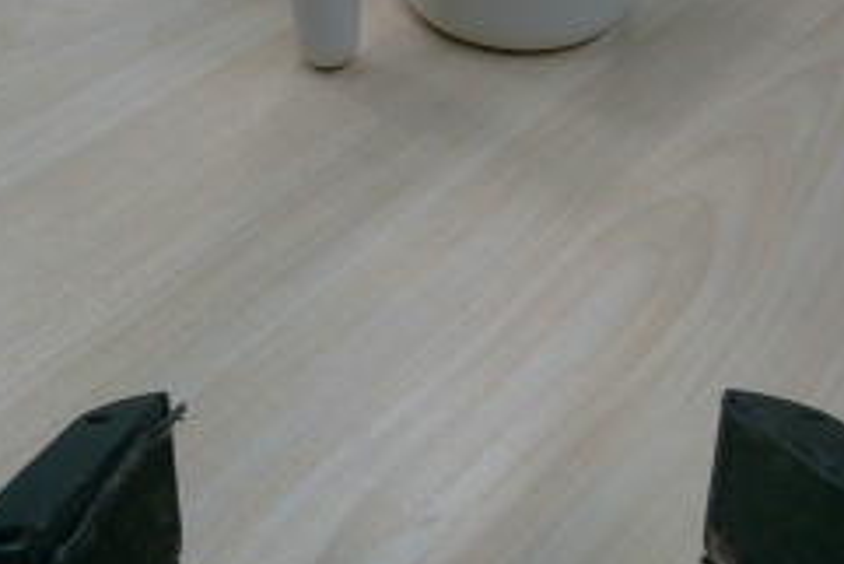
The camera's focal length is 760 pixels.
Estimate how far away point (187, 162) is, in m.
0.19
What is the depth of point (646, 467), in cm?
14.4
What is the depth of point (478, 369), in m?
0.16
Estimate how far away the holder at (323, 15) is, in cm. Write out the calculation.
Actual span ≈ 1.7 cm
Edge pixels: (295, 15), (358, 15)
Span in the image = 358 - 295 = 63 px
Distance from the camera = focal length × actual span / span in the image = 760 × 1.7 / 63 = 20.5 cm
